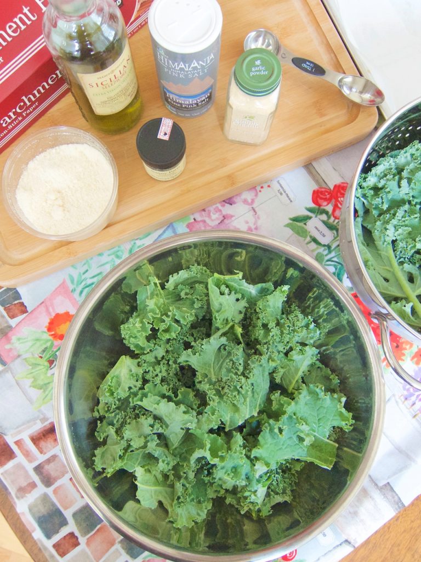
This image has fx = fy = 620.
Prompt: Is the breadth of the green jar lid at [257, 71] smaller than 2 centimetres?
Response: nope

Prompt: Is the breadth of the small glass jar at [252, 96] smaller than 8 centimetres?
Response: yep

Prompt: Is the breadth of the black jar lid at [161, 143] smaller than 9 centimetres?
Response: yep

